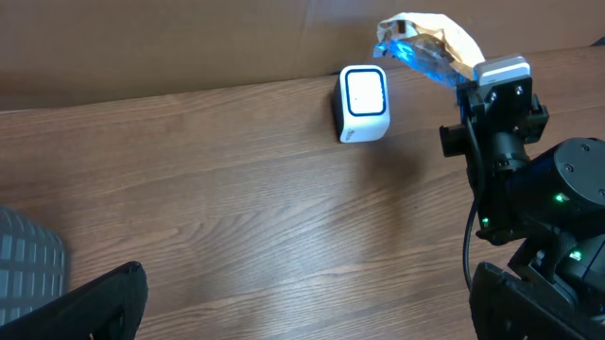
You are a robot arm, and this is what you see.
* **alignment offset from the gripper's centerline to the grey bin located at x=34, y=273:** left by 32 cm and down by 19 cm
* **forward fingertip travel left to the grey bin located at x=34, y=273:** 20 cm
